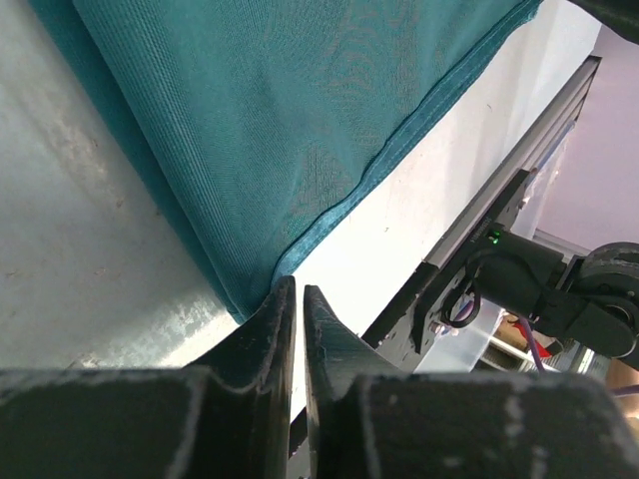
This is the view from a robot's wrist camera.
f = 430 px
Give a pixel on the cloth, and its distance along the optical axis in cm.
[297, 100], 12.3 cm

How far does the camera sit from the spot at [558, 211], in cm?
67.4

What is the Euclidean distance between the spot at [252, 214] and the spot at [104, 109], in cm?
5.0

